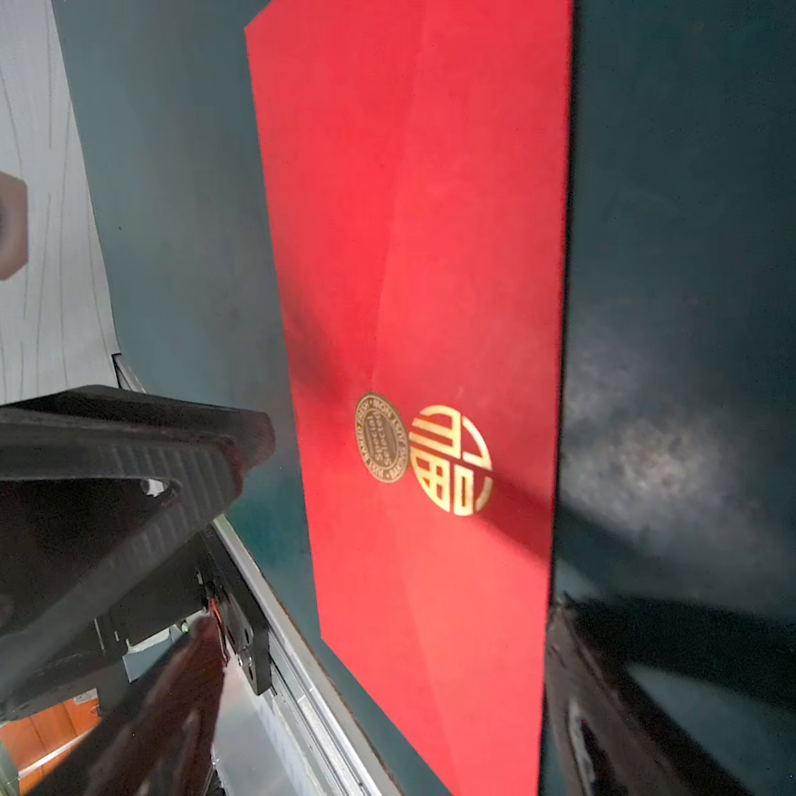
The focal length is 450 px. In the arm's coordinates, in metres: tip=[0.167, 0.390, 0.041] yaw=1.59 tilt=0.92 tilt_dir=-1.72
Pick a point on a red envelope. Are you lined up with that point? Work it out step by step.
Red envelope: at (414, 101)
Going straight down, the gripper lands at: (474, 580)
Gap right in the image: about -0.023 m
Gap up in the image: about 0.102 m
Image right, in the arm's axes = (cos(yaw), sin(yaw)) = (cos(1.59), sin(1.59)) = (-0.019, 1.000)
Image up, in the arm's axes = (-sin(yaw), cos(yaw)) = (-1.000, -0.019)
Move = gap right * image right + gap up * image up = -0.023 * (-0.019, 1.000) + 0.102 * (-1.000, -0.019) = (-0.102, -0.025) m
Goal = tip + move = (0.167, 0.390) + (-0.102, -0.025) = (0.065, 0.365) m
Distance to move = sqrt((-0.102)^2 + (-0.025)^2) = 0.105 m
Lined up (within 0.02 m)? 0.105 >= 0.02, so no
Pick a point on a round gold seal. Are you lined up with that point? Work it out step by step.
Round gold seal: at (379, 426)
Going straight down, the gripper lands at: (474, 580)
Gap right in the image: about -0.036 m
Gap up in the image: about 0.028 m
Image right, in the arm's axes = (cos(yaw), sin(yaw)) = (cos(1.59), sin(1.59)) = (-0.019, 1.000)
Image up, in the arm's axes = (-sin(yaw), cos(yaw)) = (-1.000, -0.019)
Move = gap right * image right + gap up * image up = -0.036 * (-0.019, 1.000) + 0.028 * (-1.000, -0.019) = (-0.027, -0.037) m
Goal = tip + move = (0.167, 0.390) + (-0.027, -0.037) = (0.140, 0.353) m
Distance to move = sqrt((-0.027)^2 + (-0.037)^2) = 0.046 m
Lined up (within 0.02 m)? 0.046 >= 0.02, so no
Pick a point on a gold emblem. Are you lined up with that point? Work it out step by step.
Gold emblem: at (450, 468)
Going straight down, the gripper lands at: (474, 580)
Gap right in the image: about -0.009 m
Gap up in the image: about 0.026 m
Image right, in the arm's axes = (cos(yaw), sin(yaw)) = (cos(1.59), sin(1.59)) = (-0.019, 1.000)
Image up, in the arm's axes = (-sin(yaw), cos(yaw)) = (-1.000, -0.019)
Move = gap right * image right + gap up * image up = -0.009 * (-0.019, 1.000) + 0.026 * (-1.000, -0.019) = (-0.026, -0.009) m
Goal = tip + move = (0.167, 0.390) + (-0.026, -0.009) = (0.141, 0.381) m
Distance to move = sqrt((-0.026)^2 + (-0.009)^2) = 0.028 m
Lined up (within 0.02 m)? 0.028 >= 0.02, so no
